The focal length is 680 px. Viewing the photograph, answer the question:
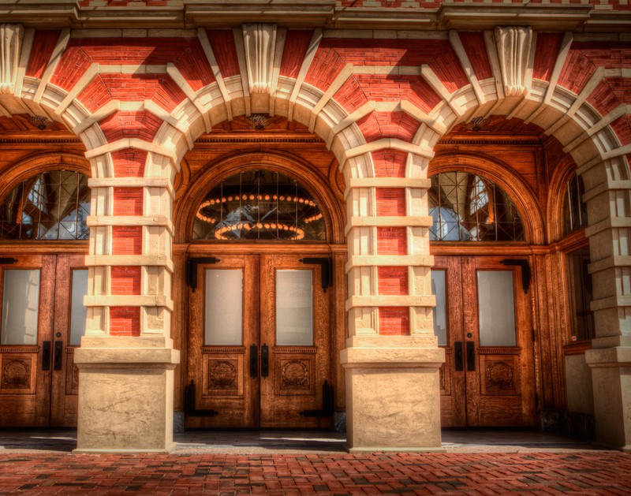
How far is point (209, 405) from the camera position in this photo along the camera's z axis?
10.4m

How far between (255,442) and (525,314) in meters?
4.82

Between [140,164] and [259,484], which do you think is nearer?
[259,484]

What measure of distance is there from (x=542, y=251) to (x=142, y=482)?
7331 mm

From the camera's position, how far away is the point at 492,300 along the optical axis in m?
11.0

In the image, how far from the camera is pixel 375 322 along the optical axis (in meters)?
8.07

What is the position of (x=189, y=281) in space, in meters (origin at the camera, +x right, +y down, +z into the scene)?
(-1.97, 0.53, 10.62)

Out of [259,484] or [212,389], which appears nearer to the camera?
[259,484]

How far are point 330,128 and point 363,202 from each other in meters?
1.03

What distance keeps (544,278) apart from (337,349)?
11.5ft

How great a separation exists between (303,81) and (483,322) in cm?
492

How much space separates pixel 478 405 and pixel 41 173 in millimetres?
7877

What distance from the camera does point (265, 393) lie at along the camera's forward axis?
410 inches

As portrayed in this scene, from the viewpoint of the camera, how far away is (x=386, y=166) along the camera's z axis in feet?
27.7

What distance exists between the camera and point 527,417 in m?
10.6

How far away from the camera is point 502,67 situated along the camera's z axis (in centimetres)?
859

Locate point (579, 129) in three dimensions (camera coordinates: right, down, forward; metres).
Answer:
(3.42, -1.53, 8.80)

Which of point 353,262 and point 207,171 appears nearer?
point 353,262

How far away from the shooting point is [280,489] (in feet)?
19.2

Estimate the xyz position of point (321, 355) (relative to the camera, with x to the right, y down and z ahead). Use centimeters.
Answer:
(9, 167, 1057)

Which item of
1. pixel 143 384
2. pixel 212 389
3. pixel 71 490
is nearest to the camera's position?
pixel 71 490

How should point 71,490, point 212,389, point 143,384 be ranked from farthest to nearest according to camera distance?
point 212,389, point 143,384, point 71,490

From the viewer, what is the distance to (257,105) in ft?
29.0
